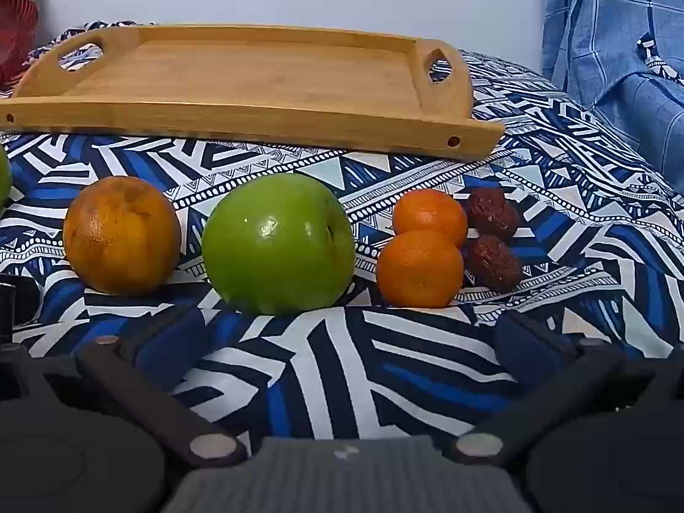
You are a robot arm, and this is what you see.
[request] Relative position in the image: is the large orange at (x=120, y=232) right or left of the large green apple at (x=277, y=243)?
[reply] left
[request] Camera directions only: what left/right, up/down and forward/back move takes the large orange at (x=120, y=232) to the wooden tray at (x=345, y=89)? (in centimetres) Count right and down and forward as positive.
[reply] [+8.3, -10.3, +20.3]
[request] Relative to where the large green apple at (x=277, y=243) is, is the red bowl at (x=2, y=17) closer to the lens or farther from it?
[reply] farther
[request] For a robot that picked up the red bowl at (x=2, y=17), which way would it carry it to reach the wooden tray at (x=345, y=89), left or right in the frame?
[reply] right
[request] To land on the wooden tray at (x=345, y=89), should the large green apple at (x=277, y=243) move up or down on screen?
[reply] up
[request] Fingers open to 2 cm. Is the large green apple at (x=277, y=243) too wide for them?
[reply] yes
